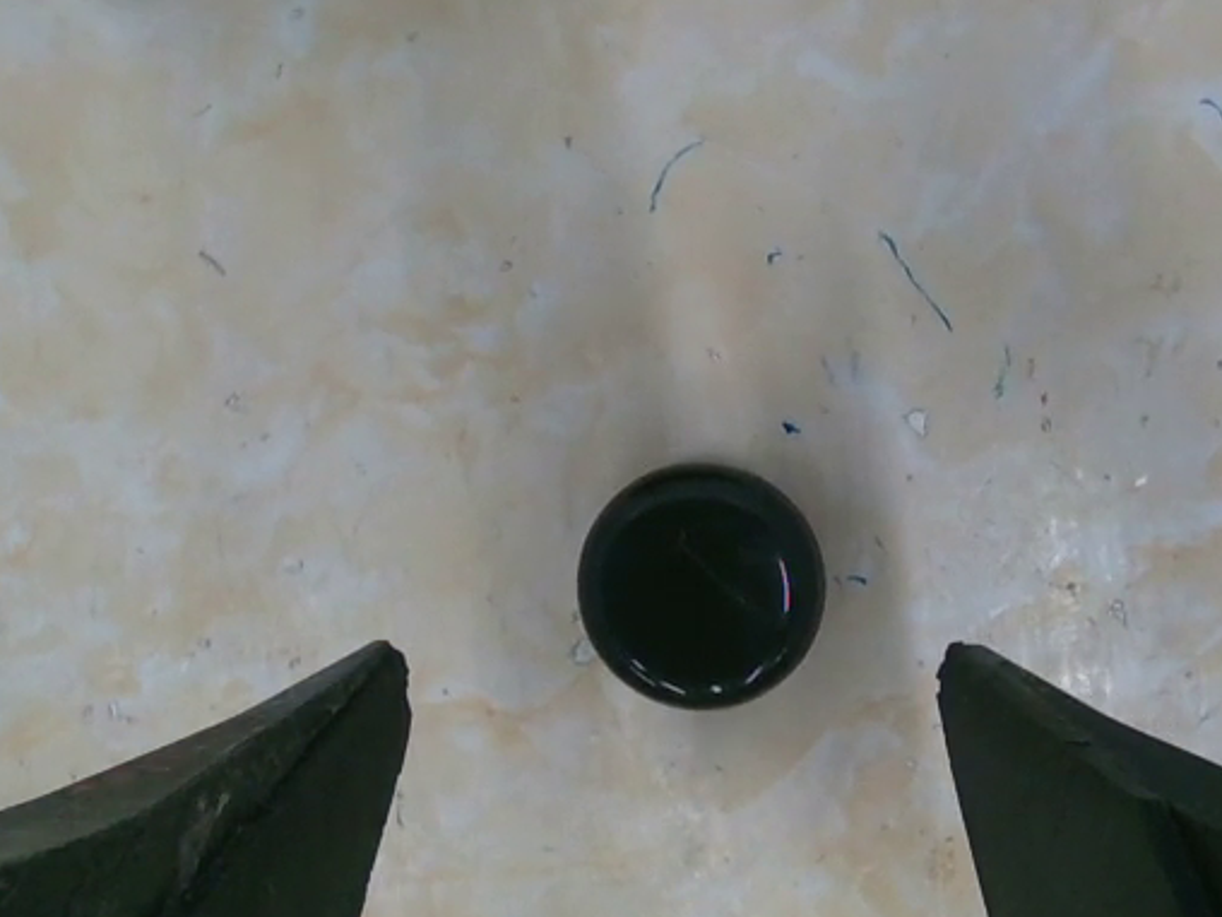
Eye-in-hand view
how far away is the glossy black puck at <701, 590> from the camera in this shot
The depth is 18.1 cm.
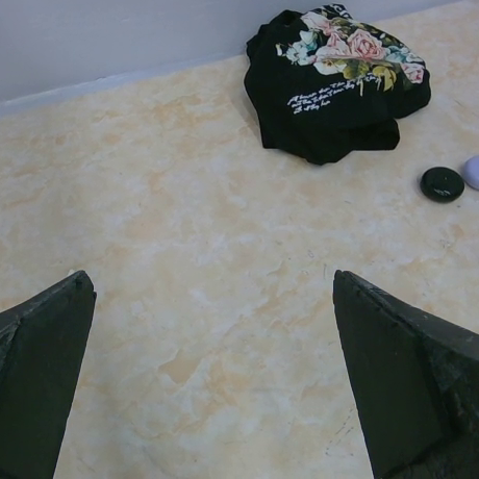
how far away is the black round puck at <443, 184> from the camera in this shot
The depth is 48.1 cm.
